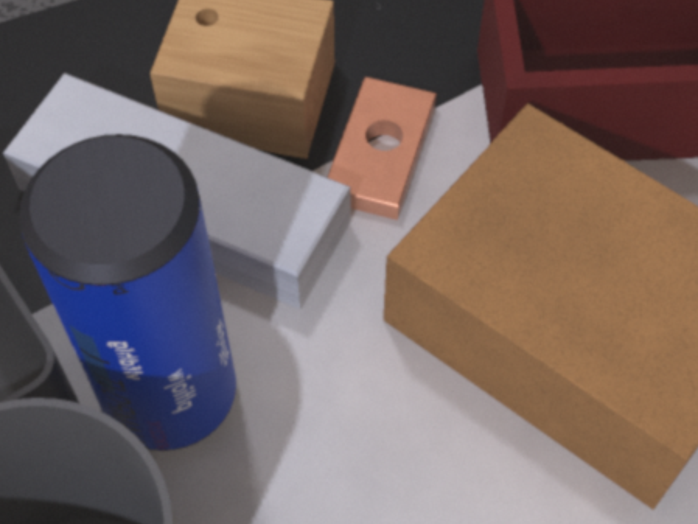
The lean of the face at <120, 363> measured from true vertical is 0°.
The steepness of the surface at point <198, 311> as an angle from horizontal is 90°.
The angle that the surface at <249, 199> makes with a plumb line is 90°.
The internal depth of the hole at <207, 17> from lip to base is 0.8 cm.
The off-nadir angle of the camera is 31°.
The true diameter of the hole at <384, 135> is 1.6 cm.
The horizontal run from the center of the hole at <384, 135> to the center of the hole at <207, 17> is 8.6 cm.
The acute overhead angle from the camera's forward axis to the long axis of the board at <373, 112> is 17°.
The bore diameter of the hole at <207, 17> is 1.0 cm.
